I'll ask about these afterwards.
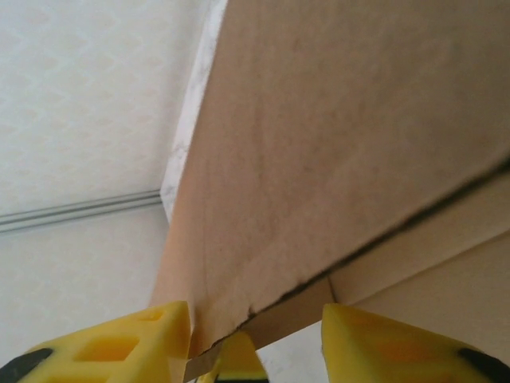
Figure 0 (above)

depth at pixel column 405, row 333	3 inches
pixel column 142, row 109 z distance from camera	22 inches
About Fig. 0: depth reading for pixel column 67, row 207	29 inches
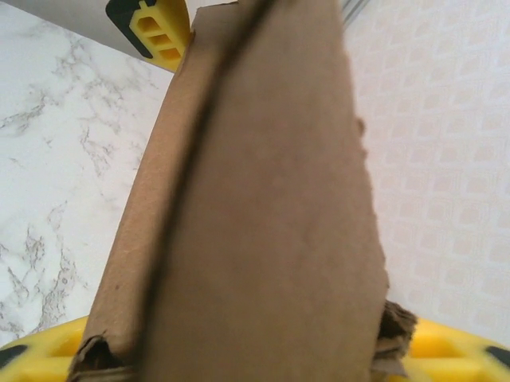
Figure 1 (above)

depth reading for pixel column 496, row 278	17 inches
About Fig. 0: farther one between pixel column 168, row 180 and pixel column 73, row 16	Pixel column 168, row 180
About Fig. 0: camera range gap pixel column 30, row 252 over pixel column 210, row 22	11 inches
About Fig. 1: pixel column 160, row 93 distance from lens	21 inches
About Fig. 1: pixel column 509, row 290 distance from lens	17 inches
